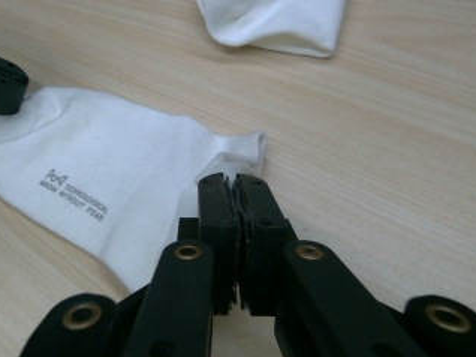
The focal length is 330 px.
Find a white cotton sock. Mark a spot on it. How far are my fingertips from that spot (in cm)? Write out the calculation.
Where the fingertips would meet: at (227, 198), depth ≈ 11.2 cm
White cotton sock: at (294, 26), depth ≈ 17.9 cm
Forward = object depth − fingertip depth = 17.9 − 11.2 = 6.7 cm
Right of the fingertips ≈ 4.2 cm
Down from the fingertips ≈ -9.1 cm
Distance = √(forward² + right² + down²) = √(6.7² + 4.2² + (-9.1)²) = 12.1 cm
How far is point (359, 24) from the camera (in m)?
0.195
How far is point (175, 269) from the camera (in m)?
0.064
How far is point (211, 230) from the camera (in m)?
0.073
